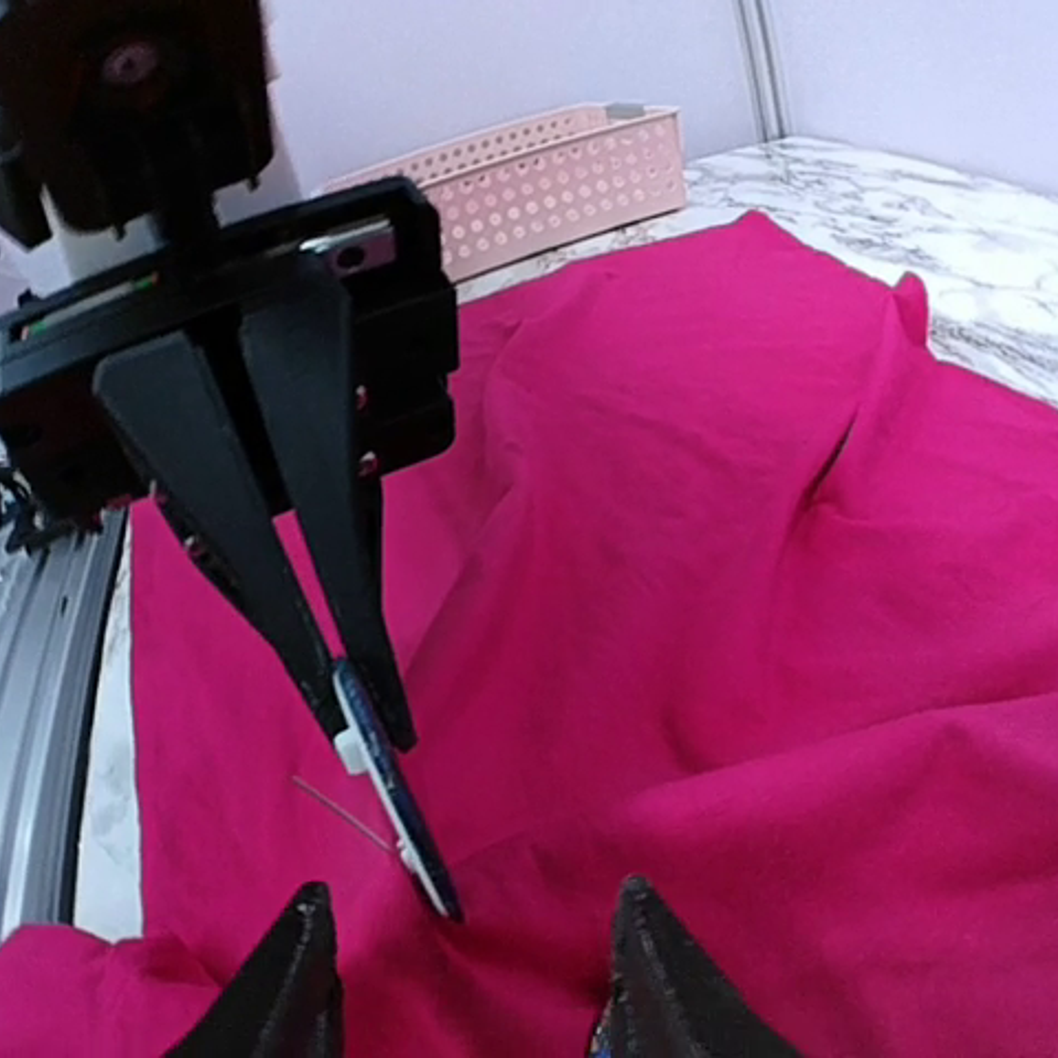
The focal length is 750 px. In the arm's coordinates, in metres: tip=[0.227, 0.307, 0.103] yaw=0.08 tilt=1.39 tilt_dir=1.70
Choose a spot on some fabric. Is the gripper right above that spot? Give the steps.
Fabric: pixel (776, 616)
Where the gripper would land: (557, 1024)
Gap right in the image: about 0.076 m
Gap up in the image: about 0.112 m
Image right, in the arm's axes = (cos(yaw), sin(yaw)) = (cos(0.08), sin(0.08)) = (0.997, 0.080)
Image up, in the arm's axes = (-sin(yaw), cos(yaw)) = (-0.080, 0.997)
Move = gap right * image right + gap up * image up = 0.076 * (0.997, 0.080) + 0.112 * (-0.080, 0.997) = (0.067, 0.118) m
Goal = tip + move = (0.227, 0.307) + (0.067, 0.118) = (0.294, 0.425) m
Length of the move = sqrt(0.067^2 + 0.118^2) = 0.136 m
Lined up (within 0.02 m)? 0.136 >= 0.02, so no
